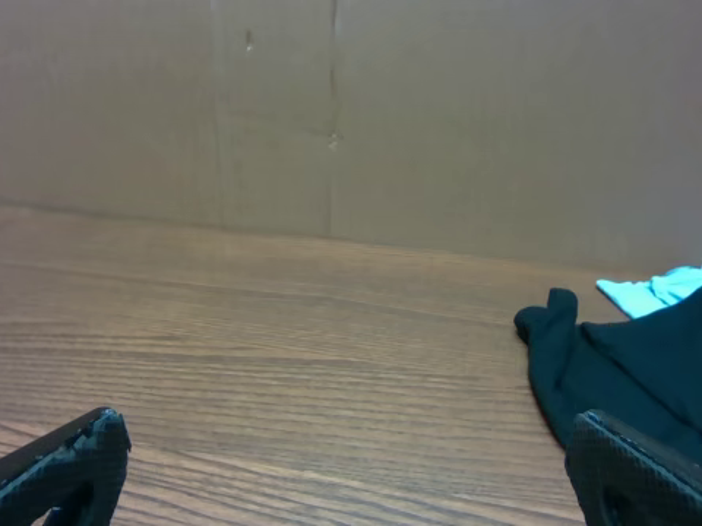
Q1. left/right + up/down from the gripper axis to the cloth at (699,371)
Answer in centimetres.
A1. right: 29.7 / down: 17.9

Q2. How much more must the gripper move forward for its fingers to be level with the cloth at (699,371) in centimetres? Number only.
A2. 25.3

